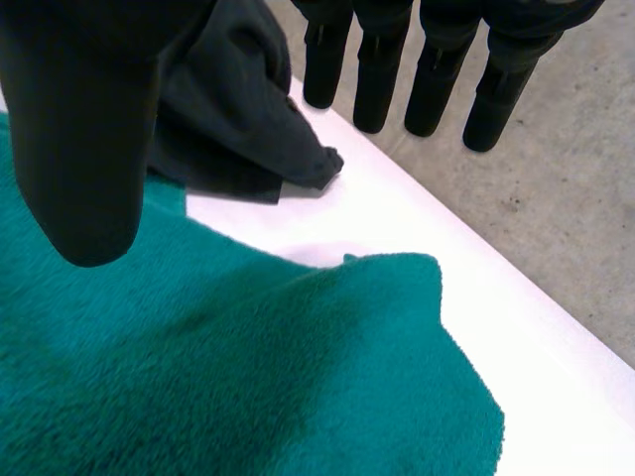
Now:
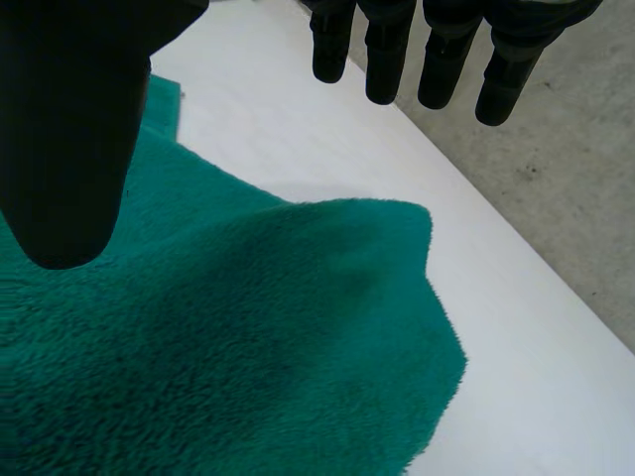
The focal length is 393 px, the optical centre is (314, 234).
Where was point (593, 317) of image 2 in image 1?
[594, 340]
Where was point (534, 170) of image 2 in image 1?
[517, 201]
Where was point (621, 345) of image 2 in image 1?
[625, 365]
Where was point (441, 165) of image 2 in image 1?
[429, 203]
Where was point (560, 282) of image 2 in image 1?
[557, 307]
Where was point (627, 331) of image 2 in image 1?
[628, 350]
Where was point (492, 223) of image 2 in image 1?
[486, 256]
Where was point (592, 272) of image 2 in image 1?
[586, 294]
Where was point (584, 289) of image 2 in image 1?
[581, 311]
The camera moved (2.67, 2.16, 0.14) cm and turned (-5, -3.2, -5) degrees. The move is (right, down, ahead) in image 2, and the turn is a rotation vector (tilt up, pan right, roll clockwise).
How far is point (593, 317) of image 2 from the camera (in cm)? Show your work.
Same point in image 1: (594, 340)
Lens distortion: small
With the camera's turn undone = (594, 340) rotated by (5, 3.2, 5) degrees = (612, 333)
Disparity in x = 612 − 593 = 19 px
Pixels from centre = 612 − 314 = 298 px
Depth = (focal length × move right − pixels from centre × move ahead) ÷ disparity = (393 × 2.67 − 298 × 0.14) ÷ 19 = (1049.31 − 41.72) ÷ 19 = 1007.59 ÷ 19 = 53.0 cm
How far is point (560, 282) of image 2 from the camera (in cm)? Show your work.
Same point in image 1: (557, 307)
Lens distortion: small
With the camera's turn undone = (557, 307) rotated by (5, 3.2, 5) degrees = (578, 296)
Disparity in x = 578 − 560 = 18 px
Pixels from centre = 578 − 314 = 264 px
Depth = (focal length × move right − pixels from centre × move ahead) ÷ disparity = (393 × 2.67 − 264 × 0.14) ÷ 18 = (1049.31 − 36.96) ÷ 18 = 1012.35 ÷ 18 = 56.2 cm
